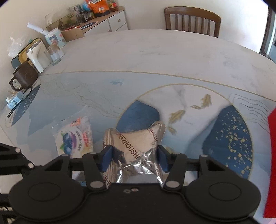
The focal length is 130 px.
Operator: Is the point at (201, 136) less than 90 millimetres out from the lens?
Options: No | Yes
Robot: No
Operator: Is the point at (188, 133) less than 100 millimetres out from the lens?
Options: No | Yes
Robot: No
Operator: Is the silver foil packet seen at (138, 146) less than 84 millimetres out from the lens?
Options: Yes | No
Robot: No
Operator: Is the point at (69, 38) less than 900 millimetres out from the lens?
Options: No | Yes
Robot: Yes
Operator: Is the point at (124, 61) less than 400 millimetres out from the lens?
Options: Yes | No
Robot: Yes
